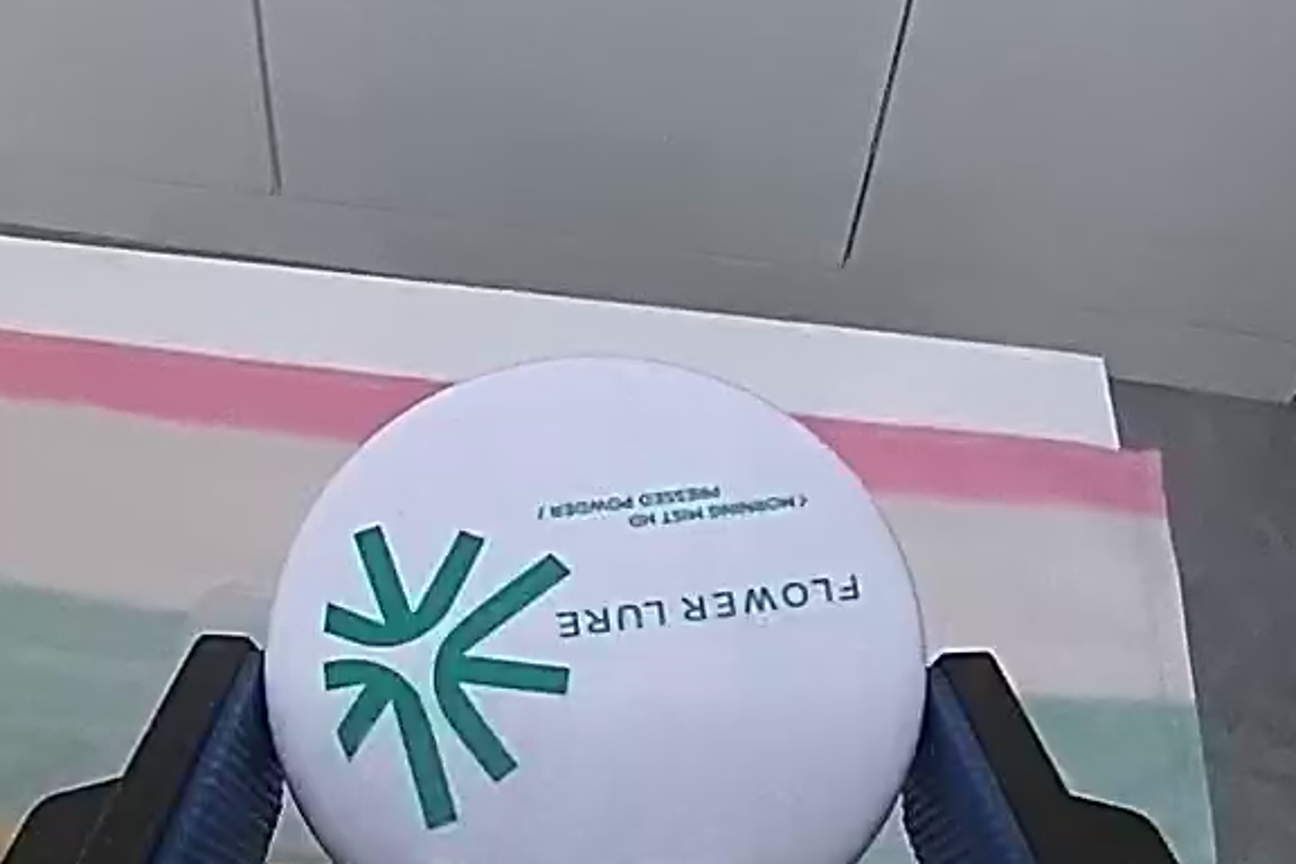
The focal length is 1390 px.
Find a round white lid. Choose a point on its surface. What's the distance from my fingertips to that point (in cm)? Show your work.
Where the fingertips would meet: at (591, 705), depth ≈ 12.9 cm
Round white lid: at (592, 662), depth ≈ 10.6 cm
Ahead = object depth - fingertip depth = 10.6 - 12.9 = -2.3 cm
Right of the fingertips ≈ 0.0 cm
Down from the fingertips ≈ -1.0 cm
Total distance = sqrt(ahead^2 + right^2 + down^2) = sqrt((-2.3)^2 + 0.0^2 + (-1.0)^2) = 2.5 cm
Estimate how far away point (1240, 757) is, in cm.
90.0
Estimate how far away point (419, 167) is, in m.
1.08
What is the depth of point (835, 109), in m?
0.99
